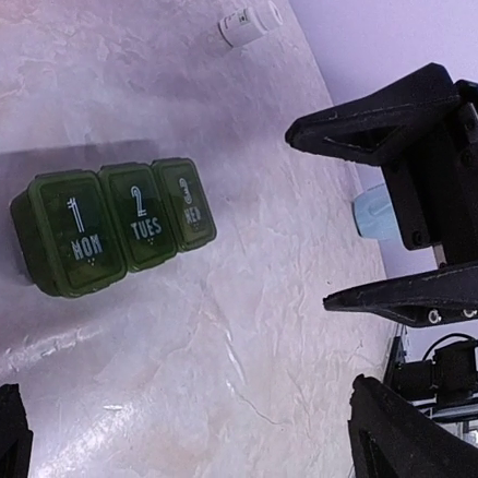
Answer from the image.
Prompt: where's the white bottle @ <249, 24> from the tool tip, lateral vertical and depth
[centimetres]
Response: 5.6 cm right; 10.3 cm up; 27.7 cm forward

Prompt: How do I reposition the tool tip sideways and up or down so it's aimed at the white cap @ <267, 13> (centimetres)?
Response: 7.1 cm right; 11.4 cm up

Prompt: Along the approach vector, what's the offset from the TCP to the white cap @ <267, 13> (centimetres)?
Response: 27.3 cm

